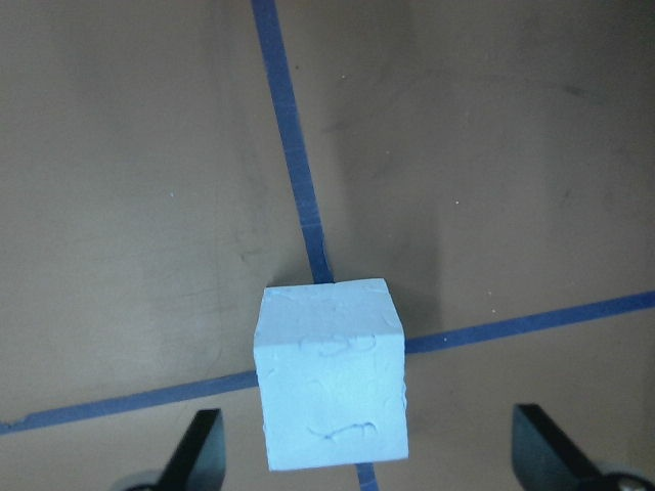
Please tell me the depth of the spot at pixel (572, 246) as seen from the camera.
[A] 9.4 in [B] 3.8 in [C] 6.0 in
A
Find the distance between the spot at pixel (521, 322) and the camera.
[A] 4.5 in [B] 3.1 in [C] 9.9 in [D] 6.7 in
C
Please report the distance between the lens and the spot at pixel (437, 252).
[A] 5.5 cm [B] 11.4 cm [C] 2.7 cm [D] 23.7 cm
D
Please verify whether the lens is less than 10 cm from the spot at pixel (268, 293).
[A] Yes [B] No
B
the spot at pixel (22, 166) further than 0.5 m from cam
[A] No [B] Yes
A
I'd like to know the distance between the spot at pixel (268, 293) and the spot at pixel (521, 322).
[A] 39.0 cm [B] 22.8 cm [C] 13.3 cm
C
